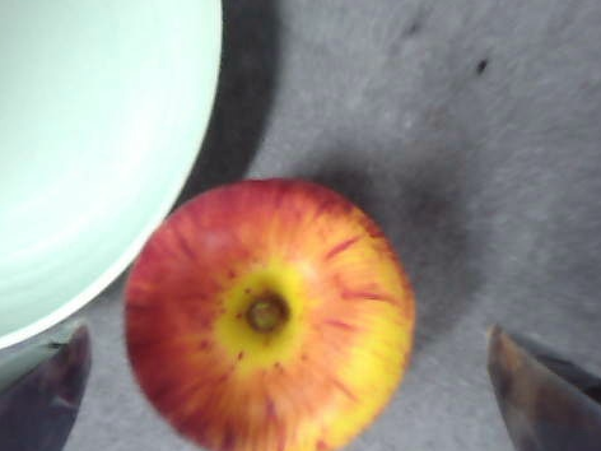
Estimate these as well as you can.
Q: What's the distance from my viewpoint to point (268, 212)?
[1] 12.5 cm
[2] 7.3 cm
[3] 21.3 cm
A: [1] 12.5 cm
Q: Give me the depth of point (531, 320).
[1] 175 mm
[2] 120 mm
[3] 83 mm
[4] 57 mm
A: [1] 175 mm
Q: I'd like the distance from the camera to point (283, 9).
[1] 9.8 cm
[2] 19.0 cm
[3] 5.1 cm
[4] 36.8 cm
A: [2] 19.0 cm
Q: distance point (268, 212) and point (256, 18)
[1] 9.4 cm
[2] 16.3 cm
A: [1] 9.4 cm
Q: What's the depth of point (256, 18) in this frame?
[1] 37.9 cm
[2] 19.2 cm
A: [2] 19.2 cm
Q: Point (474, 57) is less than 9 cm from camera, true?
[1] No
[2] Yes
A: [1] No
